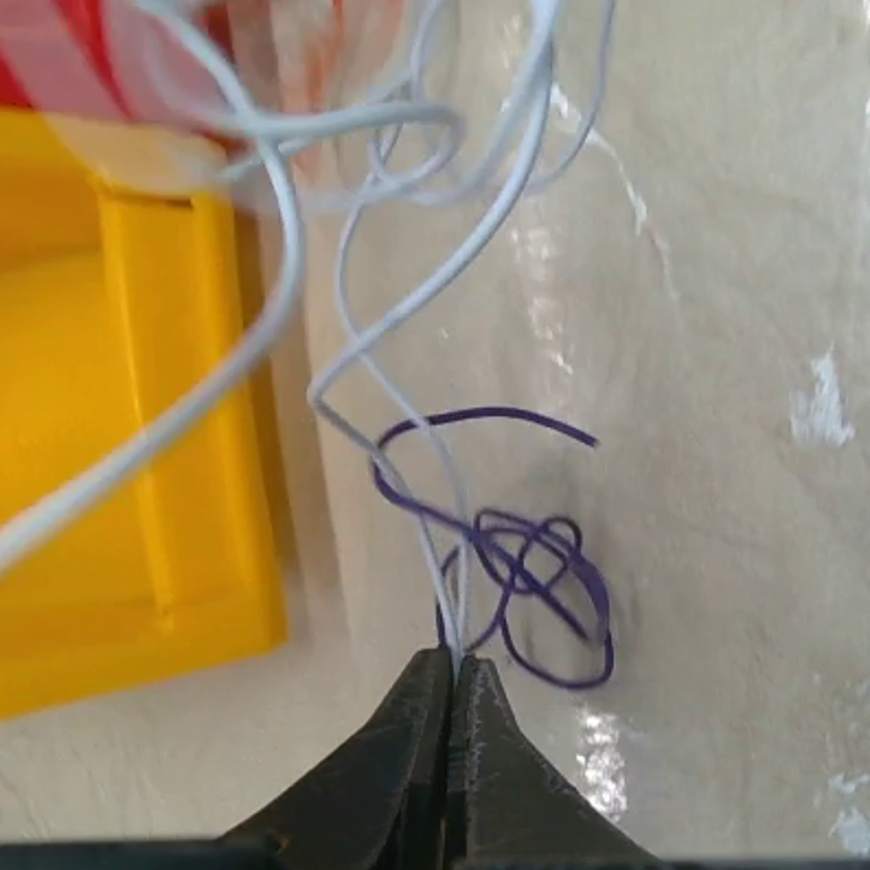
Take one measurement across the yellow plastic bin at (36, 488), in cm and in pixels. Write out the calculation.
Physical size ≈ 12.0 cm
Edge pixels: (36, 115), (36, 706)
Apparent size = 706 - 115 = 591 px
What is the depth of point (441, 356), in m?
0.215
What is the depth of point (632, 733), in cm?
21.2
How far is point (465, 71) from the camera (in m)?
0.206
